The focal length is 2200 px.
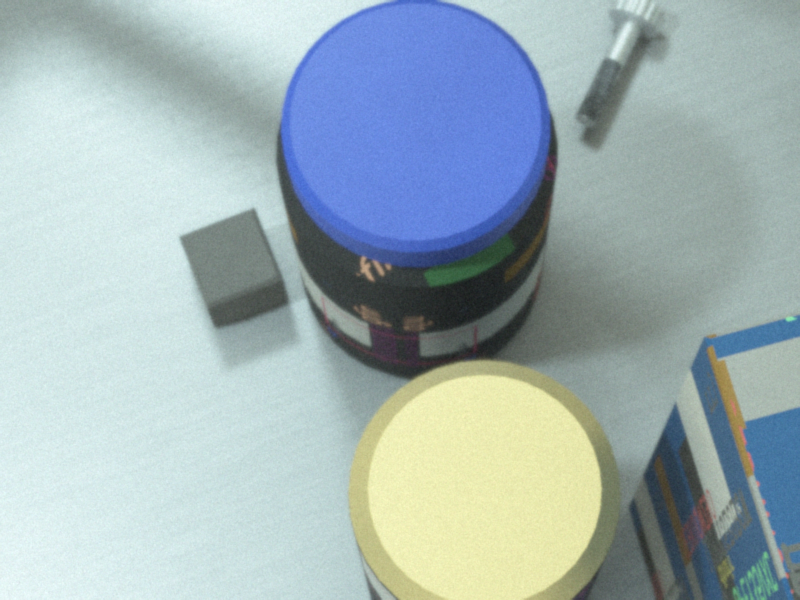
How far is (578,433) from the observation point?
0.43m

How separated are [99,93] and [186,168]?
0.03 meters

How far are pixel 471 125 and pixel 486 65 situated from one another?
0.01 m

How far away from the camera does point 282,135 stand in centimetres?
46.9

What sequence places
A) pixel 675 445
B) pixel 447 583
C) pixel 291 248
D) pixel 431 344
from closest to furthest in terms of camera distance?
pixel 447 583 < pixel 675 445 < pixel 431 344 < pixel 291 248

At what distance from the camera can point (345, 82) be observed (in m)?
0.47

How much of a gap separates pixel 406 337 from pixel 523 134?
75 millimetres

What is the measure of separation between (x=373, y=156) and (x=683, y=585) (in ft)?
0.40

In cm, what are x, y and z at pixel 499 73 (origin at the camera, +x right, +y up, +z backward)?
(2.1, 4.8, -47.0)

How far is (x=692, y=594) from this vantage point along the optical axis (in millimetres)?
487

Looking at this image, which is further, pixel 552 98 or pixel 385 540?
pixel 552 98

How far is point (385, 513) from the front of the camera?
0.42 metres

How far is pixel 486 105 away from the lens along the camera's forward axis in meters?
0.47

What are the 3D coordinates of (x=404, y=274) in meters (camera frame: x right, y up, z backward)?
(0.001, 0.006, -0.477)

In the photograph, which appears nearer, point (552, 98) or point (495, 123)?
point (495, 123)

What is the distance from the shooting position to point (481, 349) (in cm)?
54.8

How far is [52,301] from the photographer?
575mm
